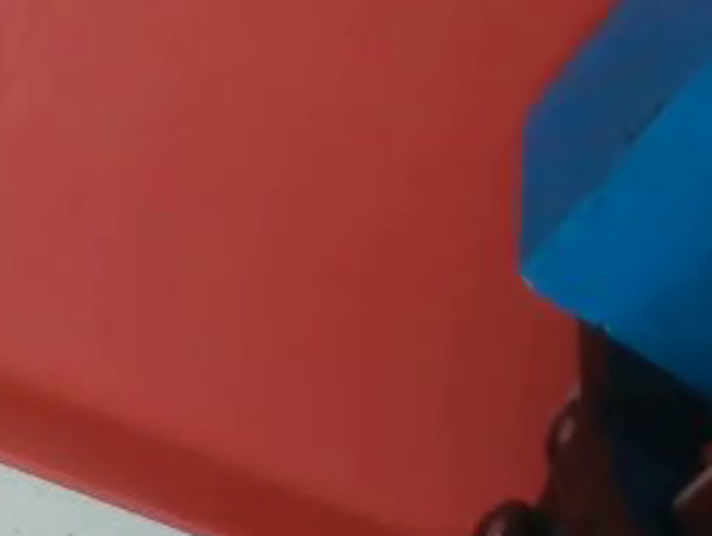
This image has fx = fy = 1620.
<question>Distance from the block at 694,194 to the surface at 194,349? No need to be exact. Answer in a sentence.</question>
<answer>The straight-line distance between the surface at 194,349 and the block at 694,194 is 5 inches.</answer>
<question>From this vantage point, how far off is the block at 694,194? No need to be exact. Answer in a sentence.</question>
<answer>The distance from the camera to the block at 694,194 is 9 inches.</answer>
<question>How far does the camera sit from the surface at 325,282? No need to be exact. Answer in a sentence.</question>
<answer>The z-distance from the camera to the surface at 325,282 is 12 inches.</answer>
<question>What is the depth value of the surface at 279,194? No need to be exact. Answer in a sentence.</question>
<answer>The estimated depth of the surface at 279,194 from the camera is 12 inches.</answer>
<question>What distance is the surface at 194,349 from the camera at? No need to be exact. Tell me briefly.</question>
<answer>The depth at the surface at 194,349 is 13 inches.</answer>
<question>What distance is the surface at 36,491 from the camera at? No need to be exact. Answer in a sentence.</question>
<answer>The distance between the lens and the surface at 36,491 is 14 inches.</answer>
